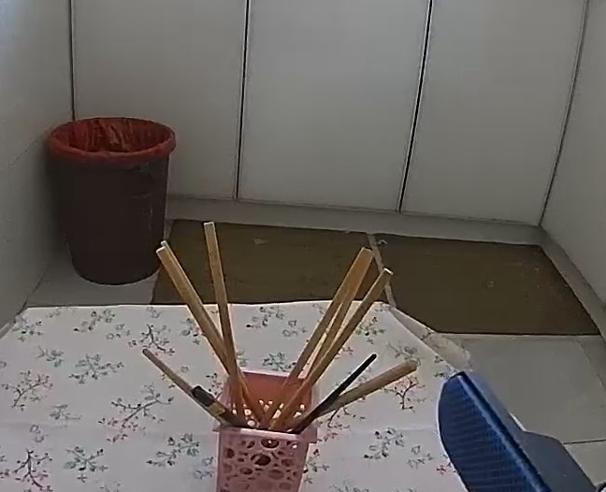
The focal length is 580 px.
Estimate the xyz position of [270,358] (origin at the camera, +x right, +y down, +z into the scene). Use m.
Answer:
(-0.034, 0.123, 0.624)

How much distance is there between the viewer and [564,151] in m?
1.338

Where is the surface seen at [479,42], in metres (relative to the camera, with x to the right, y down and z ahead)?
(0.415, -0.453, 1.218)

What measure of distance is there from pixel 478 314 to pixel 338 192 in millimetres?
446

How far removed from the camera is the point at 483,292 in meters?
1.302

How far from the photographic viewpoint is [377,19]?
3.890 feet

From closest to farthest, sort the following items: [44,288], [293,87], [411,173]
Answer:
1. [44,288]
2. [293,87]
3. [411,173]

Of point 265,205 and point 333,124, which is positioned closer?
point 333,124

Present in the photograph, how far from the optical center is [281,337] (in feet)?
2.156

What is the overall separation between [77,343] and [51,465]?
17.7cm

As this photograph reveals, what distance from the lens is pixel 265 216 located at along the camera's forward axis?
1431 mm

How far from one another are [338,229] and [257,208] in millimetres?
214

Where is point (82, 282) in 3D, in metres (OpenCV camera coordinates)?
(-0.464, 0.080, 1.160)

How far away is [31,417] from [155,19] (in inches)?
36.86

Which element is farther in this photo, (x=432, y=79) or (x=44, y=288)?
(x=432, y=79)

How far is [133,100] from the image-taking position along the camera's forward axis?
4.098ft

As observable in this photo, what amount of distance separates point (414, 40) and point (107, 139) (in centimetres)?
72.2

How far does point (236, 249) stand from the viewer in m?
1.343

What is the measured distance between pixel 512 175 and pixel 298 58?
2.010 feet

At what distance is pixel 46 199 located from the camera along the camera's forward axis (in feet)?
3.712

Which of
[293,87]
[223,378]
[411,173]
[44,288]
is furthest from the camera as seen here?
[411,173]

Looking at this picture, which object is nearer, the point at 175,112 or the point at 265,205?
the point at 175,112

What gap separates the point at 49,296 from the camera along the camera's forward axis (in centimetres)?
110.3
